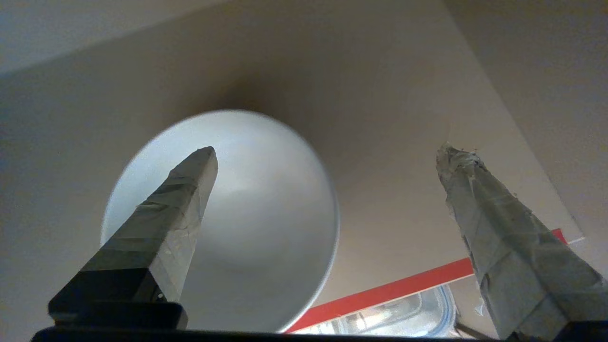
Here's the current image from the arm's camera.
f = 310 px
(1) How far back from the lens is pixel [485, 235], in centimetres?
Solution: roughly 8.4 cm
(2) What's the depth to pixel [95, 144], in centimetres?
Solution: roughly 24.7 cm
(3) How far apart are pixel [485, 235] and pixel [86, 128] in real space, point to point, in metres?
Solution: roughly 0.289 m
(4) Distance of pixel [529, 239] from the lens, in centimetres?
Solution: roughly 7.5 cm
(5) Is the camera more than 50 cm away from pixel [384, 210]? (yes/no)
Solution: no
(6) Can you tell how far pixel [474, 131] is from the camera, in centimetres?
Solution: roughly 21.7 cm
